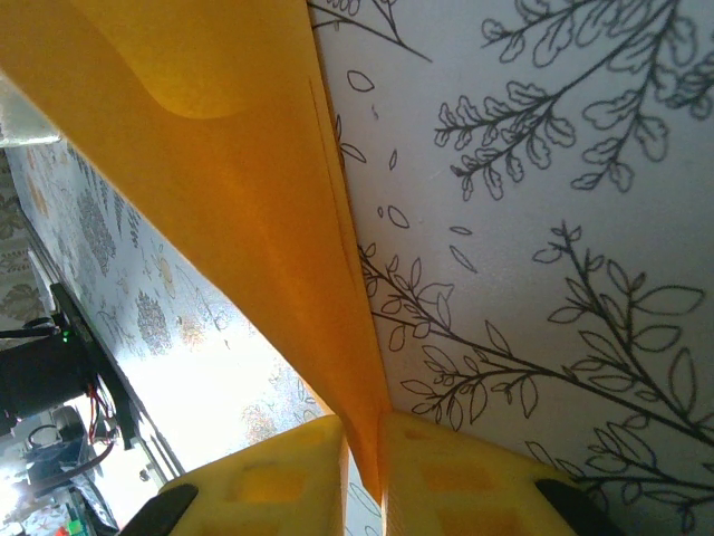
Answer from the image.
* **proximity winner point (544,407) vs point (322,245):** point (544,407)
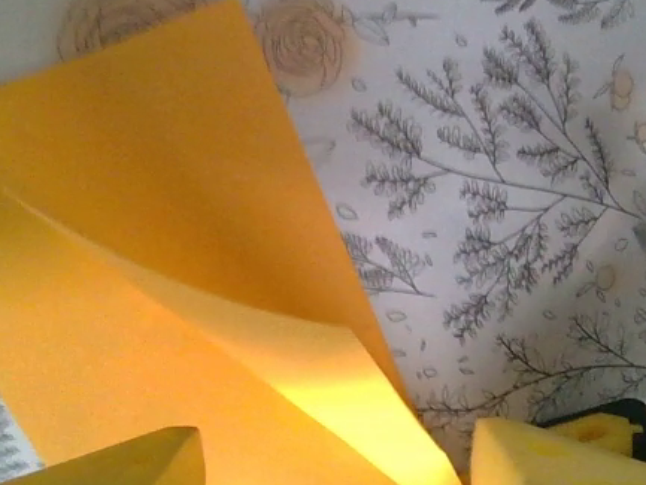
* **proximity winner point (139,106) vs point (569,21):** point (139,106)
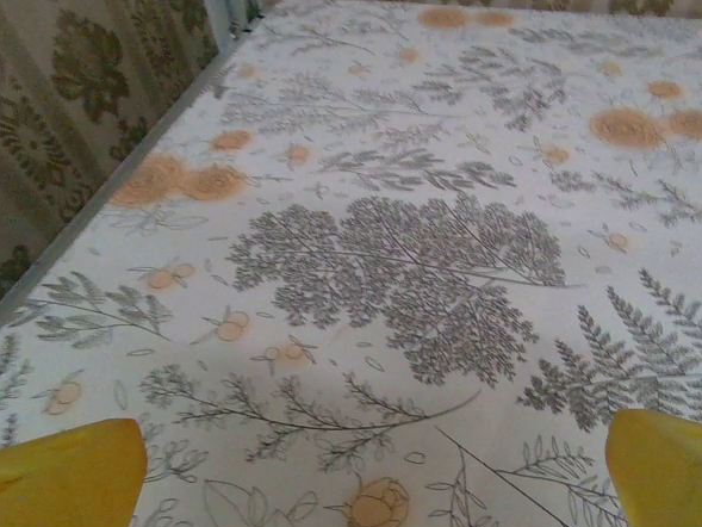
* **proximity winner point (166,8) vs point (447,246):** point (447,246)
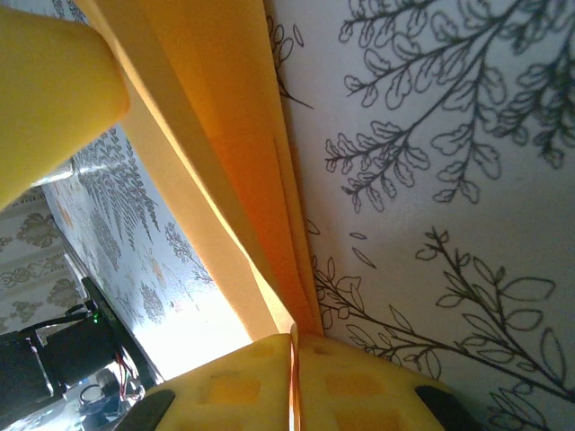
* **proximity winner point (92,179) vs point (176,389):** point (176,389)
